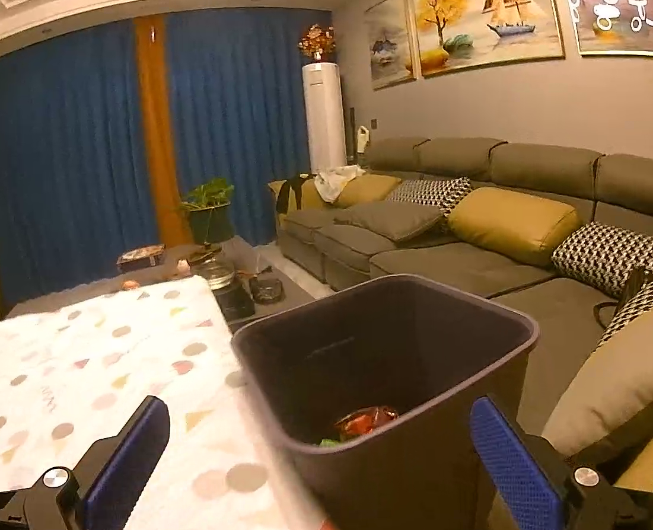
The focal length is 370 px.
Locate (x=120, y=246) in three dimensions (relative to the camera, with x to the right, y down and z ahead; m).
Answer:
(-1.846, -0.199, 2.923)

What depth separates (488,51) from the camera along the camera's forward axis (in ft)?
5.897

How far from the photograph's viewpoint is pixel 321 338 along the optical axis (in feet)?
1.378

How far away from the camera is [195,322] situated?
0.501 m

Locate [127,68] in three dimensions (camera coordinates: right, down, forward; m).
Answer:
(-1.748, -1.811, 2.586)

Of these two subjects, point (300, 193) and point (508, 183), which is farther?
point (300, 193)

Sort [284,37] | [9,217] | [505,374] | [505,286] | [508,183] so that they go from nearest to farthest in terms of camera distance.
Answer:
1. [505,374]
2. [505,286]
3. [508,183]
4. [9,217]
5. [284,37]

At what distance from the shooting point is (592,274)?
104.8 centimetres

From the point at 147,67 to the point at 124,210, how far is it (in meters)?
1.333

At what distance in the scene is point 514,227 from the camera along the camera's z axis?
1.422 meters

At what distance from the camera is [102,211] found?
2.791m

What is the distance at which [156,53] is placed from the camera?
266.6 cm

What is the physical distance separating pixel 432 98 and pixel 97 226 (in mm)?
2926

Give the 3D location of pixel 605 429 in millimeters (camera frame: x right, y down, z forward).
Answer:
(343, 188, 315)

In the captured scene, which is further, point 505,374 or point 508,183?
point 508,183

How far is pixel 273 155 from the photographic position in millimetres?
3381

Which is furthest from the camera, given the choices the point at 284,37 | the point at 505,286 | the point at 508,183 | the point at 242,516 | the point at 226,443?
the point at 284,37

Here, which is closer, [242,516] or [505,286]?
[242,516]

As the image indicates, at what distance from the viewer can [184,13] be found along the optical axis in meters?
2.663

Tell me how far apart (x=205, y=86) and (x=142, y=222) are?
136.4cm

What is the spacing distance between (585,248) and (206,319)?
1276mm

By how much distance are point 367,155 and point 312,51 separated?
3.976 feet

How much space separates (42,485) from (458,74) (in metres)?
2.596
